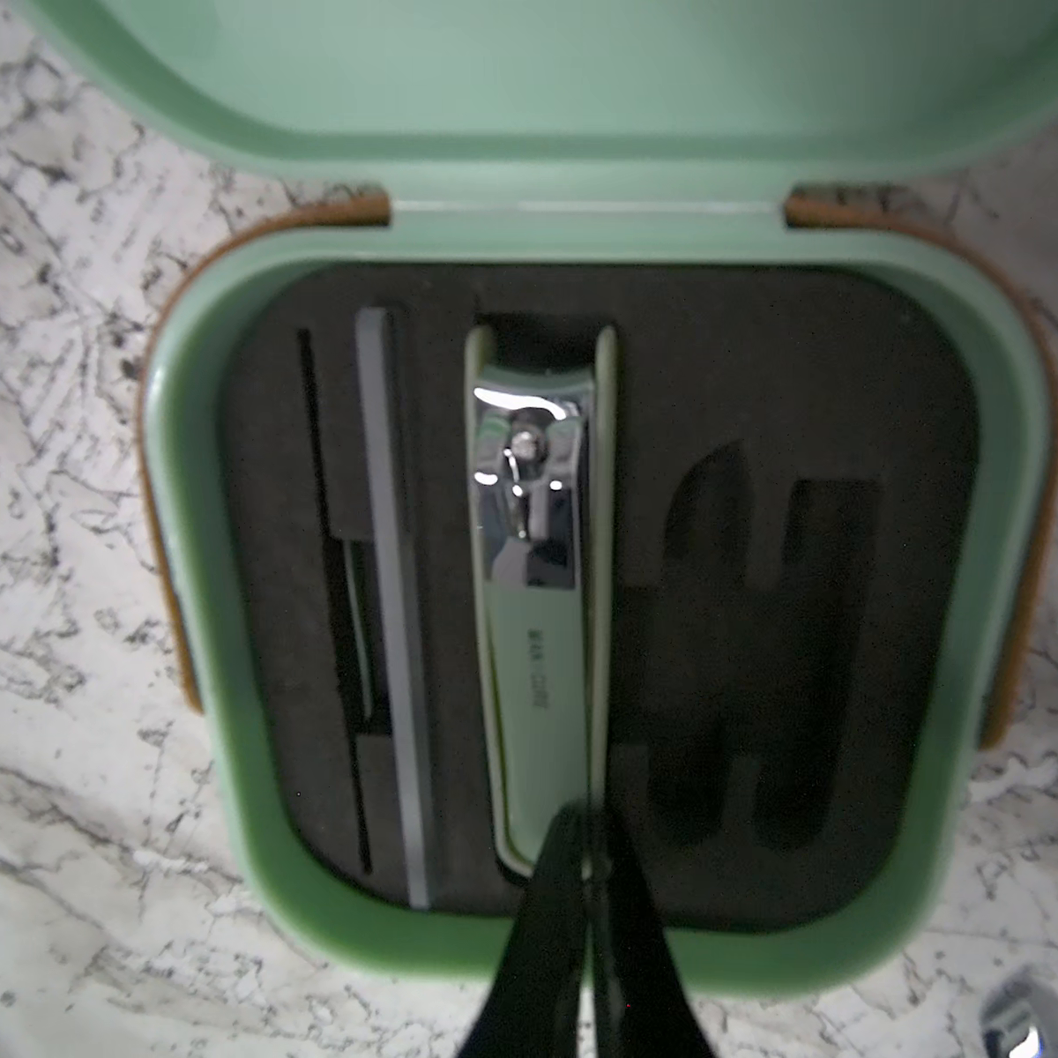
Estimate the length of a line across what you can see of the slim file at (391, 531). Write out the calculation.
Actual size ≈ 8.8 cm
Edge pixels: (372, 307), (425, 908)
Size in the image = √((425 - 372)² + (908 - 307)²) = 603 px
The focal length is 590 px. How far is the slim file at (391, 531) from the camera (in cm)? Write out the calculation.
Depth = focal length × actual size / size in the image = 590 × 8.8 / 603 = 8.6 cm
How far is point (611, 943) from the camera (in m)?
0.067
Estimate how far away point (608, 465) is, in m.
0.077
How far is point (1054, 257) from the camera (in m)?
0.081
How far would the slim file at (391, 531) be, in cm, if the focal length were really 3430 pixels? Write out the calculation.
Depth = focal length × actual size / size in the image = 3430 × 8.8 / 603 = 50.1 cm
